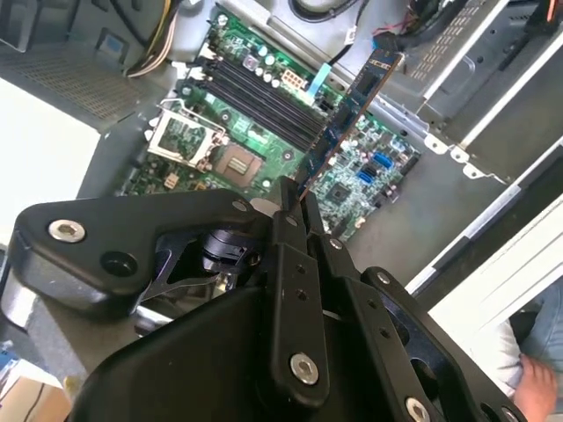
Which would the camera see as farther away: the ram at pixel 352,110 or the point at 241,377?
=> The ram at pixel 352,110
